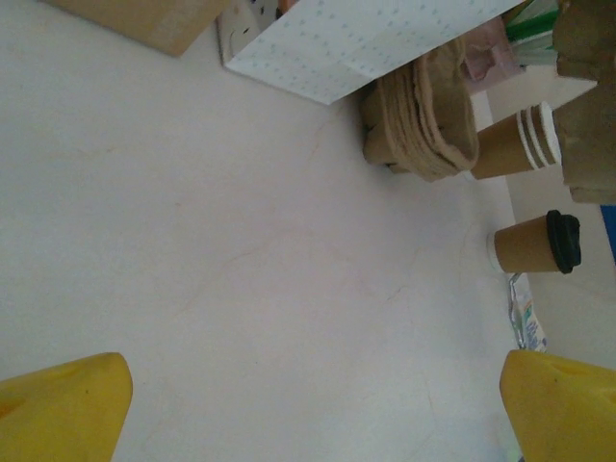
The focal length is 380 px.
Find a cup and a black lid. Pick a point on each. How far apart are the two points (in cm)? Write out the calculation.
Cup: at (542, 244), depth ≈ 50.2 cm
Black lid: at (563, 226), depth ≈ 49.4 cm
Difference in the image plane ≈ 3.4 cm
Depth difference = 50.2 - 49.4 = 0.8 cm
Total distance = √(difference in the image plane² + depth difference²) = √(3.4² + 0.8²) = 3.5 cm
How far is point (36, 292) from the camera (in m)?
0.154
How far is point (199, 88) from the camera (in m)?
0.238
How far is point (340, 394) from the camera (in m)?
0.270
